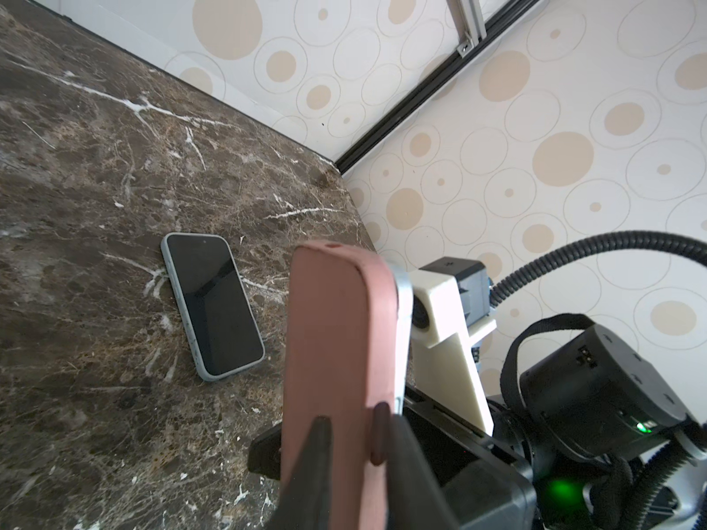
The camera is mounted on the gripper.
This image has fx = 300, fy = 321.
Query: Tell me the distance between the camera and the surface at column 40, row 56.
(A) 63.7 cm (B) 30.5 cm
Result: (B)
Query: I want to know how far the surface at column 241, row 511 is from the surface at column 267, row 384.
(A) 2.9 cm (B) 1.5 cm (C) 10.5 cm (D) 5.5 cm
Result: (C)
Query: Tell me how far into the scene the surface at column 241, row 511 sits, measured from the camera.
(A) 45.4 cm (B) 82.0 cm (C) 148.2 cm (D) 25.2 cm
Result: (D)
